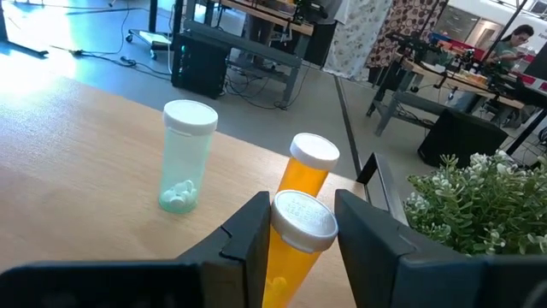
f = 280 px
To pick up the pale green bottle near [186, 154], how wide is it across in inches? Answer in a sentence. Answer: To fit around the pale green bottle near [186, 154], the fingers should spread 0.9 inches.
camera to the orange bottle near [295, 235] distance pls
Report lengths in inches. Answer in a sentence. Answer: The distance from the camera to the orange bottle near [295, 235] is 3.7 inches.
Longest visible extent of the pale green bottle near [186, 154] in inches? Answer in a sentence. Answer: The physical length of the pale green bottle near [186, 154] comes to roughly 2.6 inches.
